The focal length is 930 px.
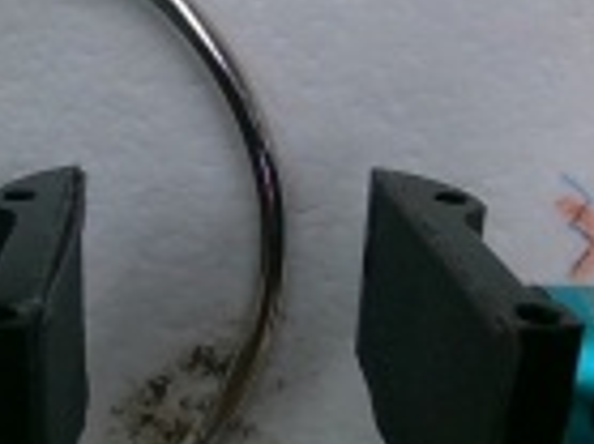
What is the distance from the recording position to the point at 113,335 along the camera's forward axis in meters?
0.120

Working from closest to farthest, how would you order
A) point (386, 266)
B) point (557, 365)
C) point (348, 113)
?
point (557, 365) → point (386, 266) → point (348, 113)

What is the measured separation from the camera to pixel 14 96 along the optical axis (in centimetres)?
10.9

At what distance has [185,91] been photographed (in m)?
0.112

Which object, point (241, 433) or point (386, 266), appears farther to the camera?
point (241, 433)

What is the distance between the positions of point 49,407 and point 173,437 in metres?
0.056

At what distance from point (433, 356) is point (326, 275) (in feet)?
0.132

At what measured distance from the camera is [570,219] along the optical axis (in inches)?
4.85

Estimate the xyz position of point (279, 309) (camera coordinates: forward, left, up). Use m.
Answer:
(0.122, 0.003, -0.011)

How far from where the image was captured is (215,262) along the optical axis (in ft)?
0.390

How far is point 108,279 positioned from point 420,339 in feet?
0.157

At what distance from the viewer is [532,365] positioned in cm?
7.0

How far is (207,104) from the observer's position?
113 mm

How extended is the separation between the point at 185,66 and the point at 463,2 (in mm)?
33

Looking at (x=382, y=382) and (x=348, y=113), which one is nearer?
(x=382, y=382)

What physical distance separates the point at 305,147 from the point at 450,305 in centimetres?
4.2

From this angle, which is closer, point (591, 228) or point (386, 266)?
point (386, 266)

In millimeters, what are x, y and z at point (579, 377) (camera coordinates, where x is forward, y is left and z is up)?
(77, -21, -12)

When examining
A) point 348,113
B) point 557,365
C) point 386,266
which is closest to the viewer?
point 557,365

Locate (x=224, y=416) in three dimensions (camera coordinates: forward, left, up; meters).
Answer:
(0.124, 0.010, -0.026)

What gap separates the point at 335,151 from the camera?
11.7 cm

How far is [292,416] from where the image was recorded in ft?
0.417

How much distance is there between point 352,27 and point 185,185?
0.028m
